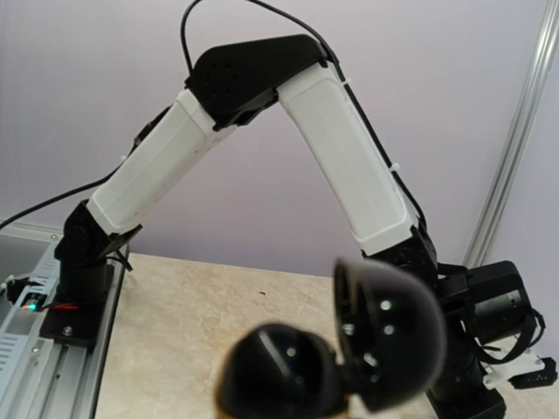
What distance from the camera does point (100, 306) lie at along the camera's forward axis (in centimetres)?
56.3

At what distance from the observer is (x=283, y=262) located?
875 millimetres

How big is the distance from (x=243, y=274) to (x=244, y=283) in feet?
0.103

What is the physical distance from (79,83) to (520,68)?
2.772ft

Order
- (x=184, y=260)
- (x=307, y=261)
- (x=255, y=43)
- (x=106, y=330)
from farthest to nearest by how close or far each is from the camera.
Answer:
(x=307, y=261) > (x=184, y=260) > (x=106, y=330) > (x=255, y=43)

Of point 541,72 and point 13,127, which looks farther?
point 541,72

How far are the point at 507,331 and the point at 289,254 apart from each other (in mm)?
524

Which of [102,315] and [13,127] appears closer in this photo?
[102,315]

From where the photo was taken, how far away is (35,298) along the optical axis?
0.558 m

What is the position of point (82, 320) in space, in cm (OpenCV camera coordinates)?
(-24.1, 13.9, 52.2)

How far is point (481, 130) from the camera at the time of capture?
2.827 feet

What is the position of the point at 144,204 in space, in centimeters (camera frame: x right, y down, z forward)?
(-14.2, -0.6, 47.5)

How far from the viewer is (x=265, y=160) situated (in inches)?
31.26

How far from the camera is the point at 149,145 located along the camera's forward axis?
1.450 ft

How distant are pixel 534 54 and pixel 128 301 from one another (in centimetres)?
89.8

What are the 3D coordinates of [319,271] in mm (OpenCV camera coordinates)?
(90, 125, 899)

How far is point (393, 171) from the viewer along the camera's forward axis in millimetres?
404

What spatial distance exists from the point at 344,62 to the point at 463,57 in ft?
0.806

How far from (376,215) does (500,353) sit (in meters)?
0.203

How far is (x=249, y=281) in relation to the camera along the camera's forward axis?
75.5 cm

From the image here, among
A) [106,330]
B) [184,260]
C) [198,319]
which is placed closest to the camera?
[106,330]

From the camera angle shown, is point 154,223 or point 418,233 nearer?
point 418,233

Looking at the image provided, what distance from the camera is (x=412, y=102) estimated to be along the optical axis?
0.808 metres
